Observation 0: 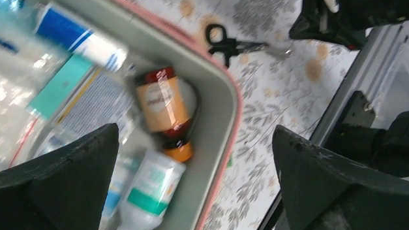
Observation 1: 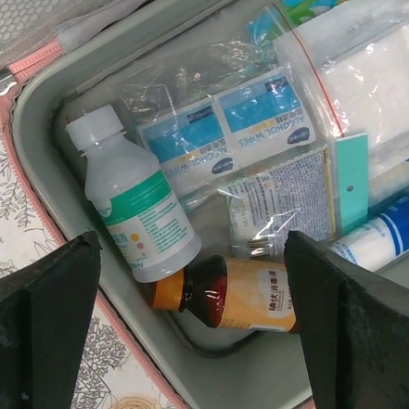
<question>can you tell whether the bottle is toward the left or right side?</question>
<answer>left</answer>
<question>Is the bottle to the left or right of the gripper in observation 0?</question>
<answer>left</answer>
